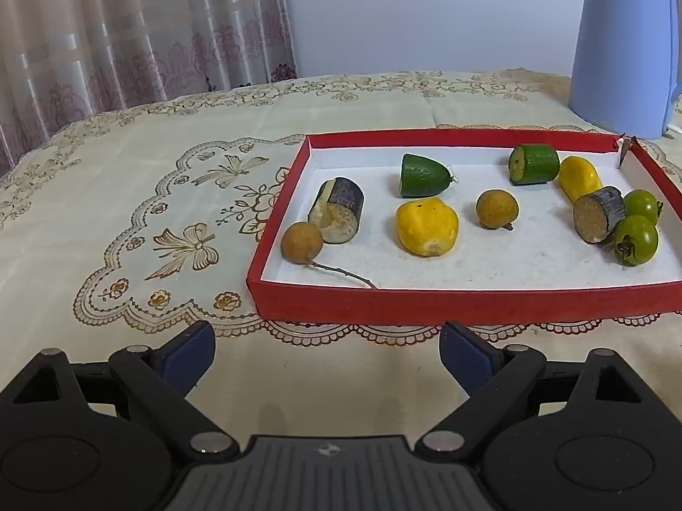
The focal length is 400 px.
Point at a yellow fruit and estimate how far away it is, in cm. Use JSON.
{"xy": [427, 224], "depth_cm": 24.9}
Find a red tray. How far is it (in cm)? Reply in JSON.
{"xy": [321, 300], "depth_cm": 20.9}
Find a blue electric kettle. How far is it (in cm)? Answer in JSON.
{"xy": [627, 87], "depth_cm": 35.7}
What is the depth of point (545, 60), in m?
1.002
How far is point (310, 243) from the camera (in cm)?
25.6
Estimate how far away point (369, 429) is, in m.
0.170
